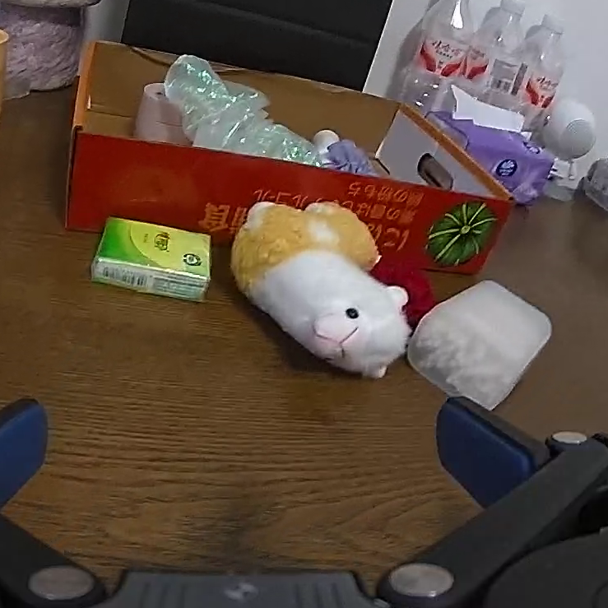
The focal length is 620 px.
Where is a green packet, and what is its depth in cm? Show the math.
Position in the image: (153, 258)
Edges: (96, 248), (210, 270)
Apparent span = sqrt((210 - 96)**2 + (270 - 248)**2) = 116 px
Physical span ~ 6.7 cm
Depth = focal length * physical span / apparent span = 620 * 6.7 / 116 = 35.8 cm
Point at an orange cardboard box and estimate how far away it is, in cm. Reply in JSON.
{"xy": [166, 180], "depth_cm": 38.3}
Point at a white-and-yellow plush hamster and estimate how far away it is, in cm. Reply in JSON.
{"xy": [322, 287], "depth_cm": 32.0}
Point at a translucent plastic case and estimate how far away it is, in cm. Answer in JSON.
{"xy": [479, 341], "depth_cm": 32.6}
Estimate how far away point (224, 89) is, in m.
0.480
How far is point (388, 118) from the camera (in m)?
0.640
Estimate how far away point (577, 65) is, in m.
0.755
